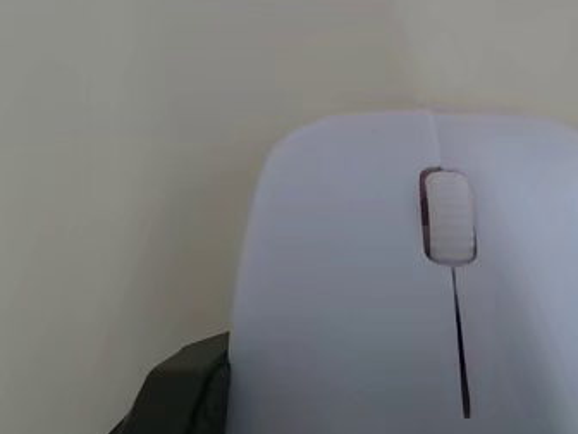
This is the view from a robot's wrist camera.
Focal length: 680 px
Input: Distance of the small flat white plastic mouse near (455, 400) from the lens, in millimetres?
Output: 78
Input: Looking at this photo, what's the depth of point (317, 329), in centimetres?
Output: 8.5
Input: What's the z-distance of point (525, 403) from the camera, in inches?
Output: 3.0
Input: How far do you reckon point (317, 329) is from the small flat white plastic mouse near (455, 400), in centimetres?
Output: 1.9
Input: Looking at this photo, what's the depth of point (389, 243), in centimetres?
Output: 9.1
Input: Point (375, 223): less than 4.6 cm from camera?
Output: nope
